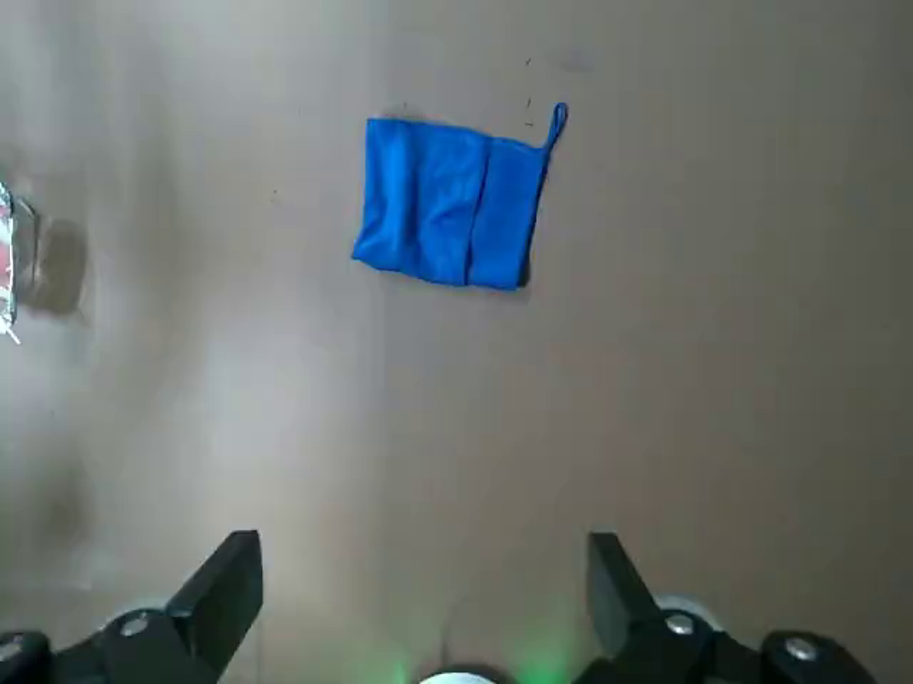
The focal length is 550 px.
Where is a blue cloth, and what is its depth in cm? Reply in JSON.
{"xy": [451, 193], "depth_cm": 54.0}
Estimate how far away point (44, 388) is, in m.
0.601
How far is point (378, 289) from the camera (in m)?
0.569
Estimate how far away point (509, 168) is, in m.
0.536
